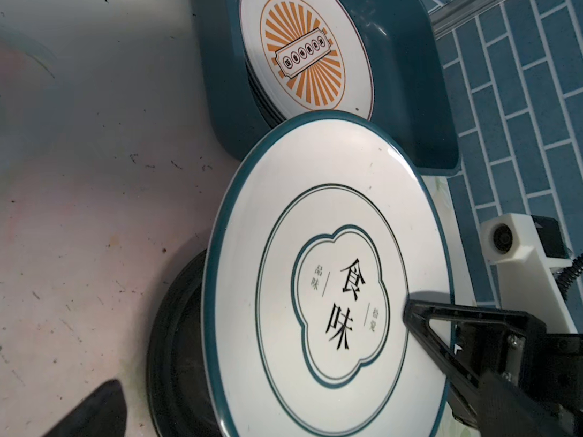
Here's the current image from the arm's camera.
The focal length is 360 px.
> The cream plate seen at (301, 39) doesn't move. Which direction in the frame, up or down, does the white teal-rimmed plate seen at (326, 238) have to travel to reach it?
up
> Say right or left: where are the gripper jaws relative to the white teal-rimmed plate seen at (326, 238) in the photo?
left
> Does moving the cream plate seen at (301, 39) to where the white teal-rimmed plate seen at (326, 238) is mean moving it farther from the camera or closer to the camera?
closer
